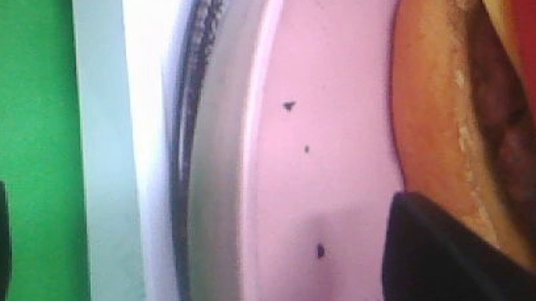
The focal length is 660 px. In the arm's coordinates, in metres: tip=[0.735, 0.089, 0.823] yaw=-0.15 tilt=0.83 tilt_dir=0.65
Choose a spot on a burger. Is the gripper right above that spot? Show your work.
Burger: at (520, 88)
Where the gripper would land: (206, 233)
Offset right in the image ≈ 0.064 m
Offset up in the image ≈ 0.030 m
Image right, in the arm's axes = (cos(yaw), sin(yaw)) = (cos(-0.15), sin(-0.15)) = (0.989, -0.149)
Image up, in the arm's axes = (-sin(yaw), cos(yaw)) = (0.149, 0.989)
Move = offset right × image right + offset up × image up = 0.064 × (0.989, -0.149) + 0.030 × (0.149, 0.989) = (0.068, 0.020) m
Target = tip + move = (0.735, 0.089) + (0.068, 0.020) = (0.803, 0.109) m
Length of the move = √(0.068² + 0.020²) = 0.071 m
Lined up (within 0.02 m)? 0.071 ≥ 0.02, so no
